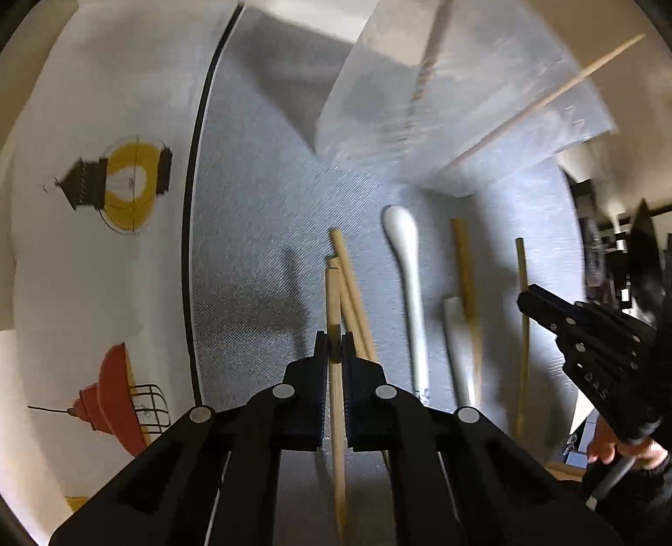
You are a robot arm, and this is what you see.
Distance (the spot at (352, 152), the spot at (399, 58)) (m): 0.08
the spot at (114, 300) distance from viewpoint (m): 0.11
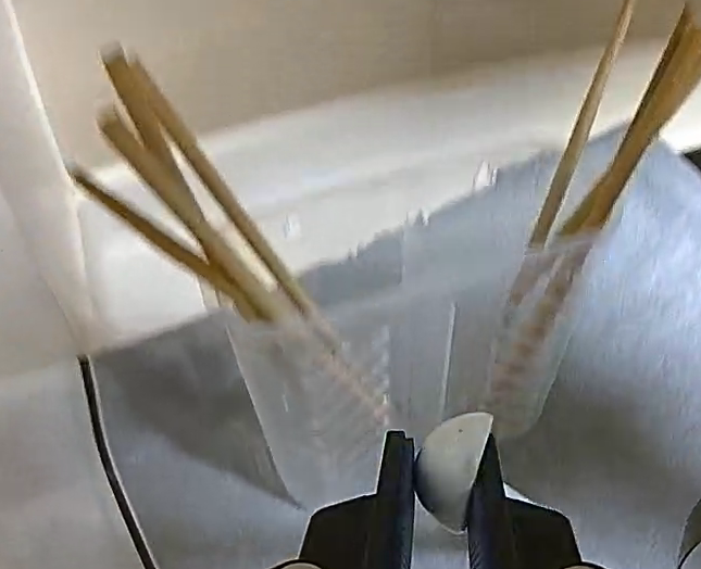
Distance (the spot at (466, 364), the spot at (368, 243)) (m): 0.17
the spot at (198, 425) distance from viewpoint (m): 0.34
